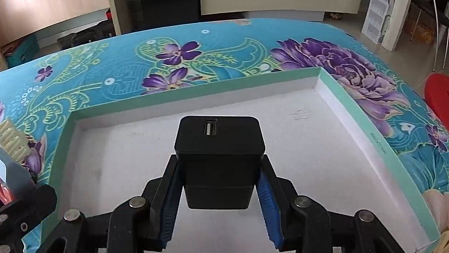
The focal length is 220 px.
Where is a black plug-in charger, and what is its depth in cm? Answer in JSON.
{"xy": [218, 151], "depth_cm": 10.4}
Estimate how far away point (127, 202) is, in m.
0.07
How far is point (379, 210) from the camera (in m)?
0.14
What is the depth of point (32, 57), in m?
1.25
